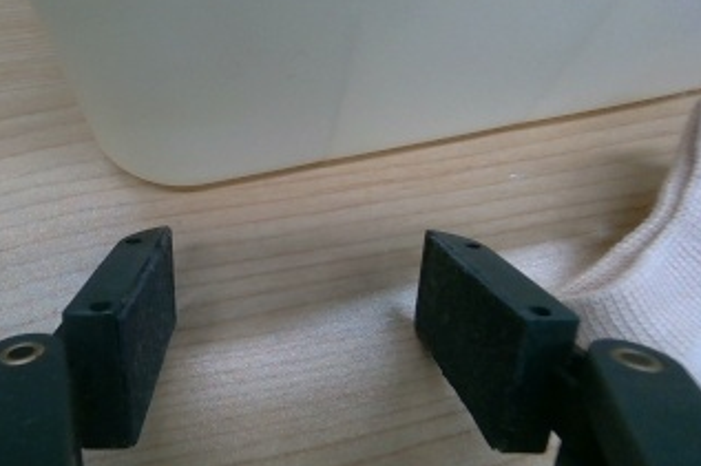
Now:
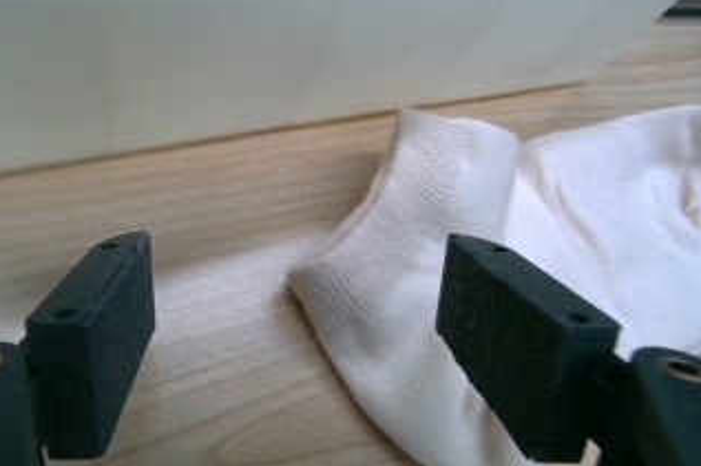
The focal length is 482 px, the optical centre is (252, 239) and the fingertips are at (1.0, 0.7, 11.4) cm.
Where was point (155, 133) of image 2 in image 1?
[377, 137]
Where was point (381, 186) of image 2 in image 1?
[682, 197]
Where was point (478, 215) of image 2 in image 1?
out of view
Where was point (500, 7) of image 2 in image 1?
out of view
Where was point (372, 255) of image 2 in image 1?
[675, 286]
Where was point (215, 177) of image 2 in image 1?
[437, 186]
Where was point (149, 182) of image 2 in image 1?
[364, 191]
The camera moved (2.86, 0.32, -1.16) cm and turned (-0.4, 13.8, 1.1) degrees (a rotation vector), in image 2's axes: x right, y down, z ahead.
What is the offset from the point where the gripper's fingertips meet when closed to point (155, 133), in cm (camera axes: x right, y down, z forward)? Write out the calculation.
In image 1: (377, 137)
Lens distortion: small
With the camera's turn undone = (377, 137) rotated by (0.4, -13.8, -1.1) degrees = (256, 136)
Parallax in x = 256 - 155 = 101 px
Pixels from centre = 256 - 252 = 4 px
Depth = (focal length * move right - pixels from centre * move ahead) / parallax = (482 * 2.86 - 4 * (-1.16)) / 101 = (1378.52 - (-4.64)) / 101 = 1383.16 / 101 = 13.7 cm
Right of the camera = (x - centre x) * depth / focal length = (155 - 252) * 13.7 / 482 = -2.8 cm
Down from the camera = (y - centre y) * depth / focal length = (133 - 239) * 13.7 / 482 = -3.0 cm
From the fingertips = (right, down, depth) - fingertips = (-2.8, -3.0, 13.7) - (1.0, 0.7, 11.4) = (-3.8, -3.7, 2.3) cm
Would closing now pinch that exact spot? no
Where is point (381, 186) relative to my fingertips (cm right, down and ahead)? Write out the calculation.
In image 1: (682, 197)
Lens distortion: small
With the camera's turn undone = (682, 197) rotated by (0.4, -13.8, -1.1) degrees = (507, 194)
Parallax in x = 507 - 381 = 126 px
Pixels from centre = 507 - 252 = 255 px
Depth = (focal length * move right - pixels from centre * move ahead) / parallax = (482 * 2.86 - 255 * (-1.16)) / 126 = (1378.52 - (-295.8)) / 126 = 1674.32 / 126 = 13.3 cm
Right of the camera = (x - centre x) * depth / focal length = (381 - 252) * 13.3 / 482 = 3.6 cm
Down from the camera = (y - centre y) * depth / focal length = (186 - 239) * 13.3 / 482 = -1.5 cm
From the fingertips = (right, down, depth) - fingertips = (3.6, -1.5, 13.3) - (1.0, 0.7, 11.4) = (2.6, -2.2, 1.9) cm
Would closing now pinch that exact spot? no
